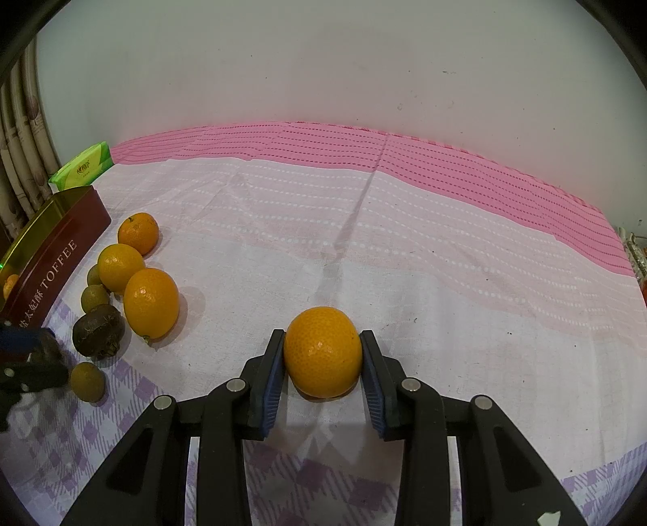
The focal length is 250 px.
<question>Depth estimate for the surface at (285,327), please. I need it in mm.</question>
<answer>approximately 131 mm</answer>
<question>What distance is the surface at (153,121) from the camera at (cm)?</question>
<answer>approximately 39.0 cm</answer>
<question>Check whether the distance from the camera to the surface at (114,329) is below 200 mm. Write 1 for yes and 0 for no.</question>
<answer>1</answer>
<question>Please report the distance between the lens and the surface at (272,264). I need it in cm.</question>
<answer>approximately 16.0 cm</answer>
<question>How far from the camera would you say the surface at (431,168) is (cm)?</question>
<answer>approximately 25.3 cm</answer>
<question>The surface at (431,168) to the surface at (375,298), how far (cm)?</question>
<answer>approximately 20.3 cm</answer>
